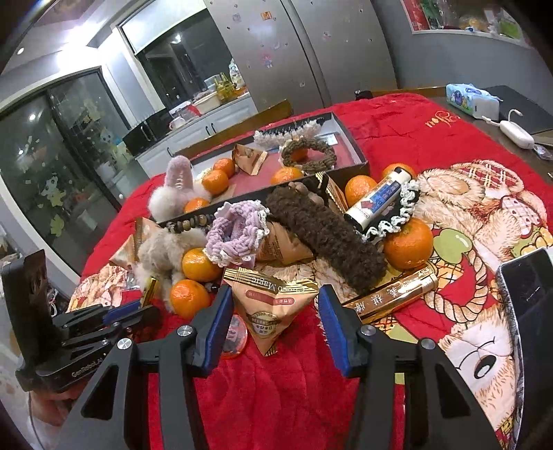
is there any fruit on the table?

yes, several oranges

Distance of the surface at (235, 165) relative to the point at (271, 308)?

approx 297 millimetres

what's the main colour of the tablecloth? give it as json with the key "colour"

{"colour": "red"}

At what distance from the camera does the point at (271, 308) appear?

Depth: 114 millimetres.

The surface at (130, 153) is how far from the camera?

Somewhere near 1699 millimetres.

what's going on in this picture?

a robot gripper is over a kitchen table with a red patterned cloth, covered in oranges, shiny wrapped packets, scrunchies and a fluffy toy, with a tray behind them.

